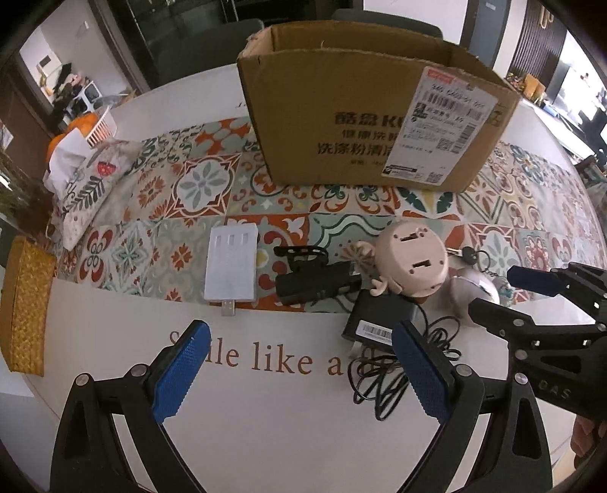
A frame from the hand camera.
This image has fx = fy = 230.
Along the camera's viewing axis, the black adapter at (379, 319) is 16.8 cm out.
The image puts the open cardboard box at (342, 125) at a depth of 17.1 cm.
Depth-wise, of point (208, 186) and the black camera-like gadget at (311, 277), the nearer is the black camera-like gadget at (311, 277).
